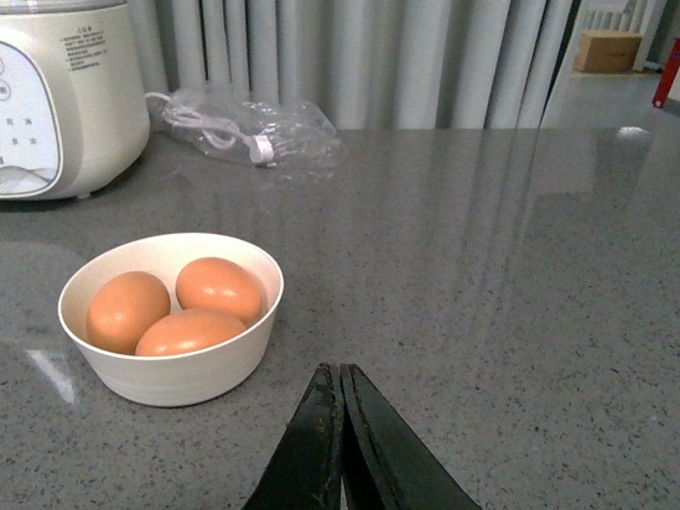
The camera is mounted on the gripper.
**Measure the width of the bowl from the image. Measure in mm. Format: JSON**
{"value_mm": 104}

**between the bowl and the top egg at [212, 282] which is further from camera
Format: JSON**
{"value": "top egg"}

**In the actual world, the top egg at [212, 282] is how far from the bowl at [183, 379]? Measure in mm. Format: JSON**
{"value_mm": 65}

